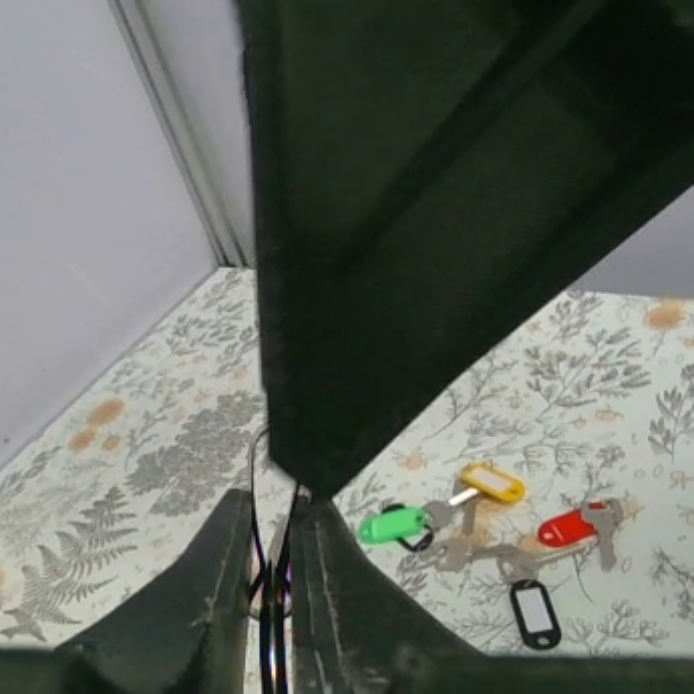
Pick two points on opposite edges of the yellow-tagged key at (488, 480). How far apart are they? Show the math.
True size ≈ 4.5 cm
Opposite edges: (465, 468), (522, 497)
Size in pixels = sqrt((522 - 465)^2 + (497 - 468)^2) = 64 px
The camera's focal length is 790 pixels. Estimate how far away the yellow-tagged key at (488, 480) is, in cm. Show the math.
Distance = focal length * true size / size in pixels = 790 * 4.5 / 64 = 55.5 cm
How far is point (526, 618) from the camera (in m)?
0.453
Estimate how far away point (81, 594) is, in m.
0.593
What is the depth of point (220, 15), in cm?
77.1
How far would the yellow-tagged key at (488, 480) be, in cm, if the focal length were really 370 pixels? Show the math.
Distance = focal length * true size / size in pixels = 370 * 4.5 / 64 = 26.0 cm
